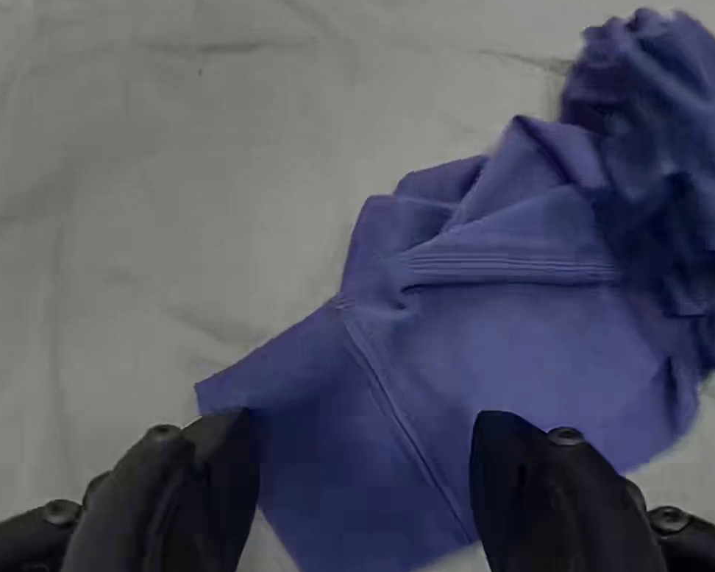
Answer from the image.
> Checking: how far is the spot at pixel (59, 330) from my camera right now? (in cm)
11.5 cm from the camera.
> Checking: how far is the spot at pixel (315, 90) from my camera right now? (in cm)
16.1 cm from the camera.
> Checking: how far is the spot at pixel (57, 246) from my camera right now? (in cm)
12.2 cm from the camera.
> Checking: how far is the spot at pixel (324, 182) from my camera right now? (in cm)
14.9 cm from the camera.
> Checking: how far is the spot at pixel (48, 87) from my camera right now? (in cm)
13.8 cm from the camera.
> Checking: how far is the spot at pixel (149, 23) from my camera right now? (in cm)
15.7 cm from the camera.
